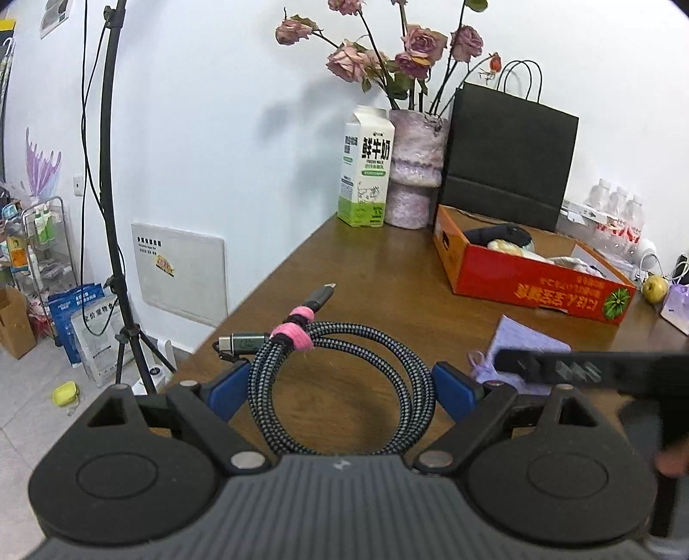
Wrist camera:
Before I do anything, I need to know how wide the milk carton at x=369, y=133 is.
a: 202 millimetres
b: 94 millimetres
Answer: b: 94 millimetres
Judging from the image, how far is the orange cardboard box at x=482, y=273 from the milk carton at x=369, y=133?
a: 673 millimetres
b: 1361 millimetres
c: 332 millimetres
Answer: c: 332 millimetres
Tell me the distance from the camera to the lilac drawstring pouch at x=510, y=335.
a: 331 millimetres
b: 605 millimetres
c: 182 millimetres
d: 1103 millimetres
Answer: a: 331 millimetres
